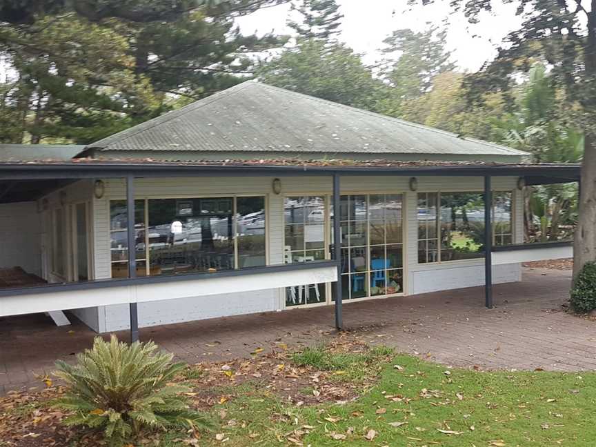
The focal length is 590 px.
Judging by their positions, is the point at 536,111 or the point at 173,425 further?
the point at 536,111

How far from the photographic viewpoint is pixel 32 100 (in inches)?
670

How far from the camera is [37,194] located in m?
13.9

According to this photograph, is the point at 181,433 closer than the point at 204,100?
Yes

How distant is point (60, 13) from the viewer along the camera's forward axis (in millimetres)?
14688

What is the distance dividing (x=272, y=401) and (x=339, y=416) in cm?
79

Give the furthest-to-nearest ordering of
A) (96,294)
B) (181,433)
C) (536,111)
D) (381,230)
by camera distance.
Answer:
(536,111) > (381,230) > (96,294) > (181,433)

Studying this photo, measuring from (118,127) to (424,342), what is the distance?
1232 cm

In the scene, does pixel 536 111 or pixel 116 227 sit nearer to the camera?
pixel 116 227

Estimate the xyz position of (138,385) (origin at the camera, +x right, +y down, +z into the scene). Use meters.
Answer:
(-1.39, 1.41, 5.12)

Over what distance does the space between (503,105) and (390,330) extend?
5.35 m

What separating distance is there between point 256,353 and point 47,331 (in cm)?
432

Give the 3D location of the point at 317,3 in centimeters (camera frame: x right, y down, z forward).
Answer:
(151, -1690, 4500)

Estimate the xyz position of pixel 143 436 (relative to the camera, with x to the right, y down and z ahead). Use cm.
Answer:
(-136, 187, 515)

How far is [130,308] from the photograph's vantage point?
796 centimetres

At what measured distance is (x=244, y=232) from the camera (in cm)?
1098

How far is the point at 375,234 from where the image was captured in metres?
12.4

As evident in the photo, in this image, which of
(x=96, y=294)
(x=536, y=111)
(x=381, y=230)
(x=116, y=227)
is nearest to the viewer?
(x=96, y=294)

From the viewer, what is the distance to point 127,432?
500cm

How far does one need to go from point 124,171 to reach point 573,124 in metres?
7.13

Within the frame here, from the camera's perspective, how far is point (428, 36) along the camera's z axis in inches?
2414

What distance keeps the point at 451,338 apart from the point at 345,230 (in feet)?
12.8

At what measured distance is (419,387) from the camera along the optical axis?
6363 mm
